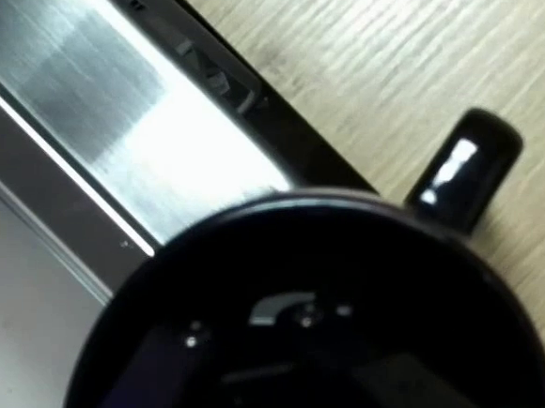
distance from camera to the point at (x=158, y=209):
23.8 centimeters
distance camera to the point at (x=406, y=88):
22.0 centimeters
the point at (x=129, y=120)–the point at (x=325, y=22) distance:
7.4 centimeters
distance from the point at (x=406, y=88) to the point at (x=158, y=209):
9.2 centimeters
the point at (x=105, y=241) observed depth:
23.9 centimeters
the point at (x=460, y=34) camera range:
21.7 centimeters
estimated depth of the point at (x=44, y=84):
24.9 centimeters
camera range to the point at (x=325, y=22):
22.5 centimeters
